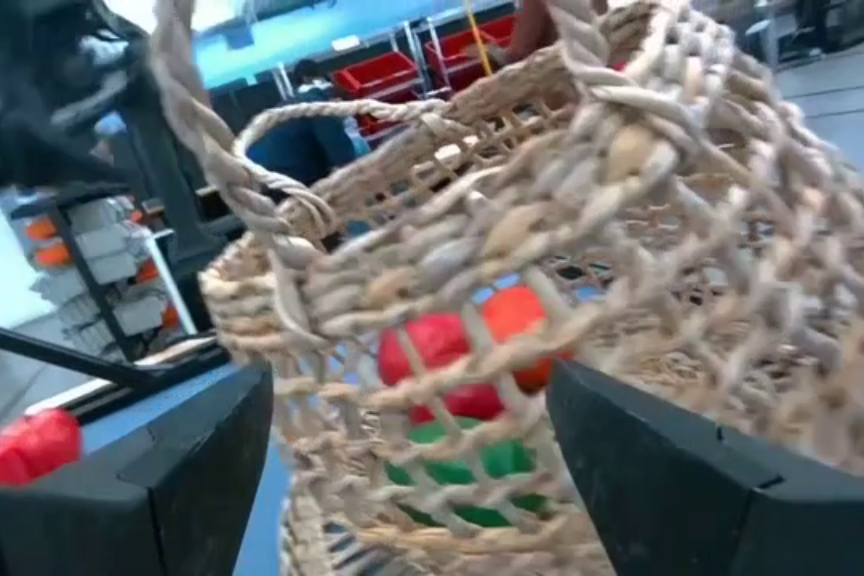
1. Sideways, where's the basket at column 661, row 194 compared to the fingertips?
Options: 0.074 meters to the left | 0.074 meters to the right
0.074 meters to the right
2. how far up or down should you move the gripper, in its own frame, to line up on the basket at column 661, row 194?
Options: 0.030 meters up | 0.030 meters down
0.030 meters up
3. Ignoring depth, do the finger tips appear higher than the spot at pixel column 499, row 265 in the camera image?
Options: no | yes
no
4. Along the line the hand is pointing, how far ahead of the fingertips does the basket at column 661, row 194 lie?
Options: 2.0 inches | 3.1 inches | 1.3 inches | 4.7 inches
2.0 inches
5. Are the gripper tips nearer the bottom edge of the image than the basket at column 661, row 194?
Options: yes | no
yes
